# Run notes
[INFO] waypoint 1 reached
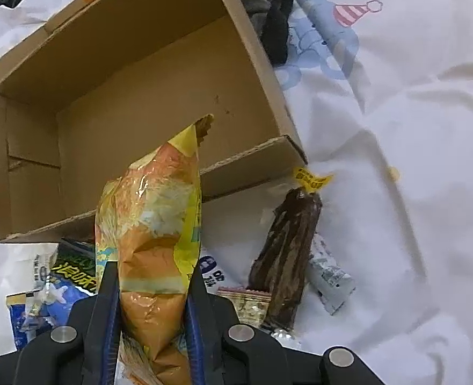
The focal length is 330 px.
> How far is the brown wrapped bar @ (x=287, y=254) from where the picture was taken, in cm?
approx. 21.6cm
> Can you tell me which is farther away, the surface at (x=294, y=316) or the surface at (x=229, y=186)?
the surface at (x=229, y=186)
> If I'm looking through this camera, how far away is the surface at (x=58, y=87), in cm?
approx. 33.1cm
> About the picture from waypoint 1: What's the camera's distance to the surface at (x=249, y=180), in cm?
approx. 24.4cm
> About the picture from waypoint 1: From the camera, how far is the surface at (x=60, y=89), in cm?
approx. 33.7cm
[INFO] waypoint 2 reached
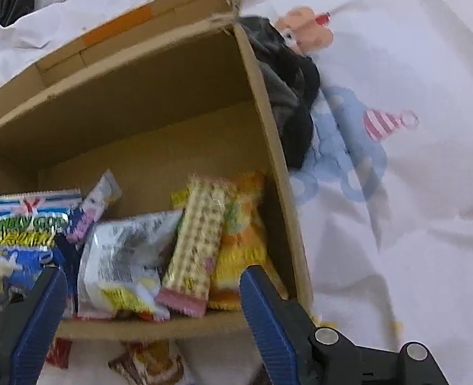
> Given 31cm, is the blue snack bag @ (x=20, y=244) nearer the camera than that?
yes
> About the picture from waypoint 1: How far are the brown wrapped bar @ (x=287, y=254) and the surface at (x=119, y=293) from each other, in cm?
approx. 14.1cm
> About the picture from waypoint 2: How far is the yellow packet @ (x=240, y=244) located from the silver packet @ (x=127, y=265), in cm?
approx. 8.2cm
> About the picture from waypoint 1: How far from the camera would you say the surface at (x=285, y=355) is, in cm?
approx. 7.3cm
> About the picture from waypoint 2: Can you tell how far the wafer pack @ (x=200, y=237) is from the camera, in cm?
approx. 22.6cm
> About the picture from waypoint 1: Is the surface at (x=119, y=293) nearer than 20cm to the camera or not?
yes
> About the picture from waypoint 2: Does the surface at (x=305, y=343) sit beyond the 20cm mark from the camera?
no
